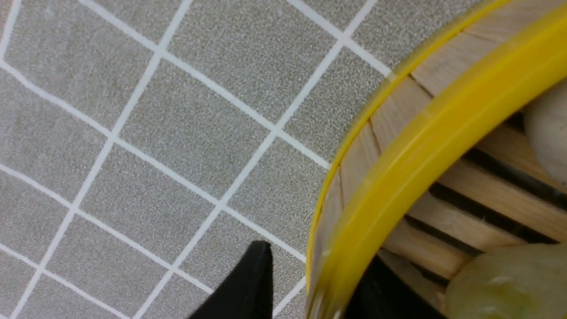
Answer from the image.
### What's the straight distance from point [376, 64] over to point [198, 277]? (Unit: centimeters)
roughly 11.6 centimeters

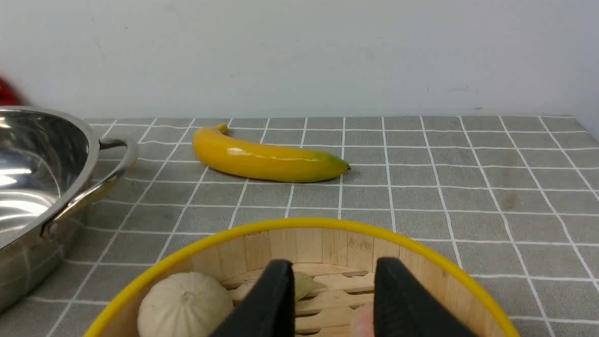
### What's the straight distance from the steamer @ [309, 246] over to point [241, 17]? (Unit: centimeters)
roughly 31.4 centimeters

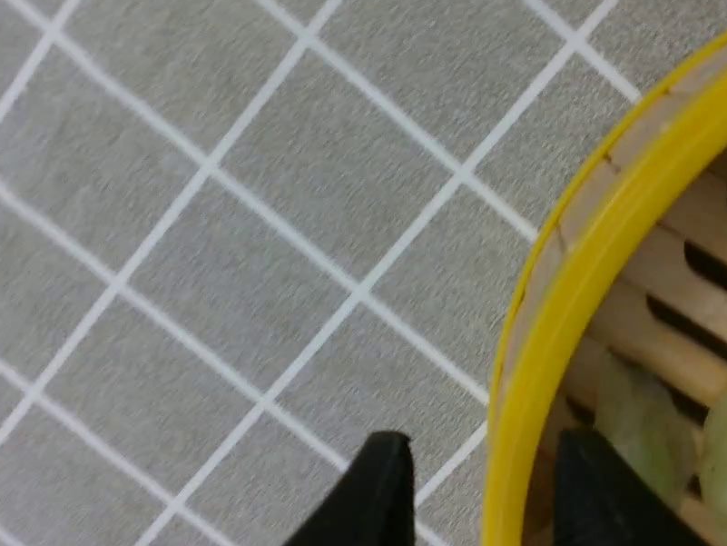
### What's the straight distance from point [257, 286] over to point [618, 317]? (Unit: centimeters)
roughly 9.3 centimeters

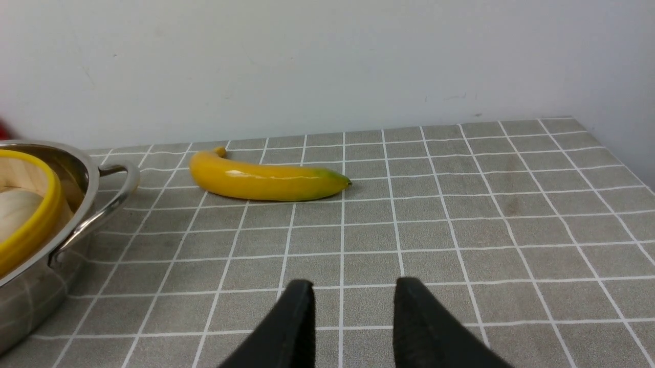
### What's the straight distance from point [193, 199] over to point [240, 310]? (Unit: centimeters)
roughly 17.9 centimeters

